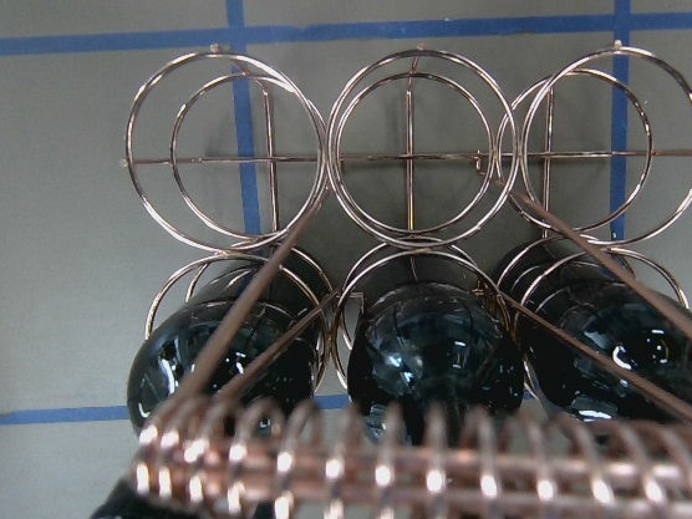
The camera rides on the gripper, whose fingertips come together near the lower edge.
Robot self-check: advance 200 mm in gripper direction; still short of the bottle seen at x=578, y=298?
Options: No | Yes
No
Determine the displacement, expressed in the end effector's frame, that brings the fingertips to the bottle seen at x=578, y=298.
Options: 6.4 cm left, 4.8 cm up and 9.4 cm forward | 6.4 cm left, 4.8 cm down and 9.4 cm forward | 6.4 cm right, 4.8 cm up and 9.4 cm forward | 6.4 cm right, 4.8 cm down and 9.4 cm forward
6.4 cm right, 4.8 cm up and 9.4 cm forward
